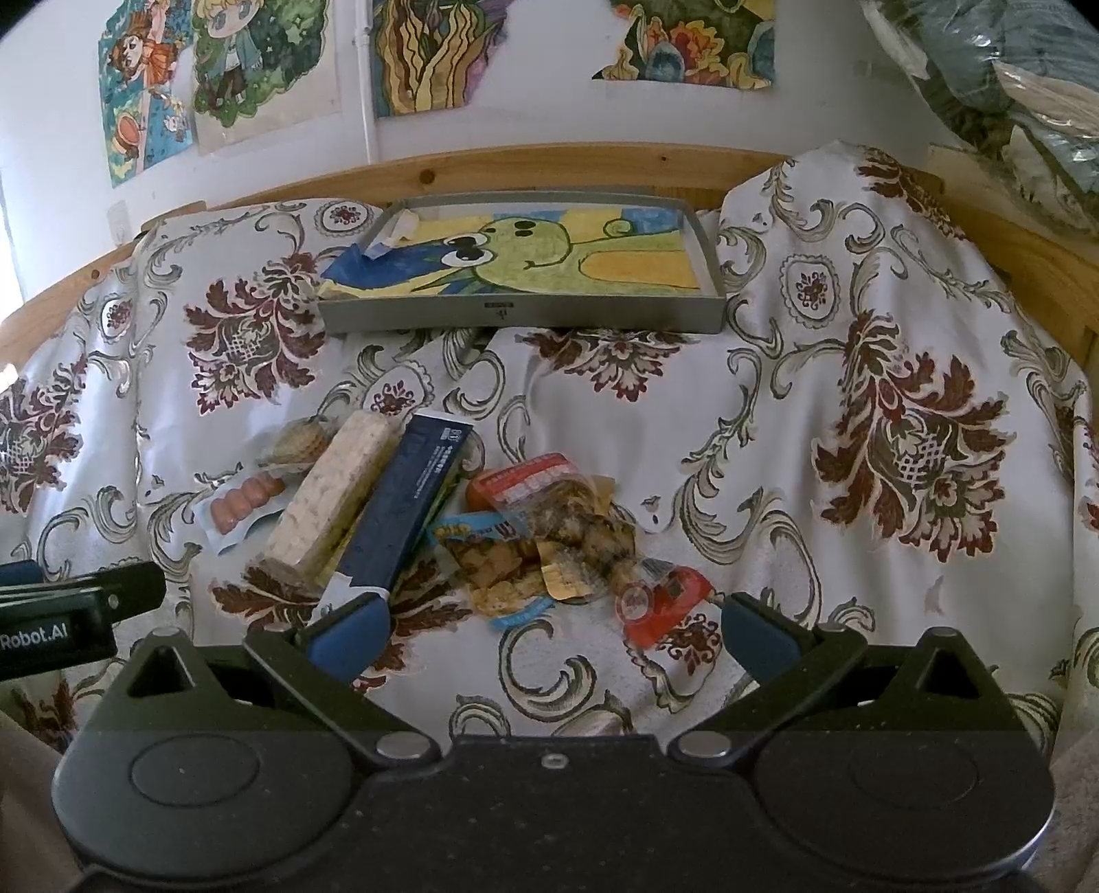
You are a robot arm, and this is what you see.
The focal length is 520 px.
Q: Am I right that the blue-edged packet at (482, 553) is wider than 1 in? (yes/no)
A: yes
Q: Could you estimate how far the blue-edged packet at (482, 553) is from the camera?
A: Looks like 29.4 cm.
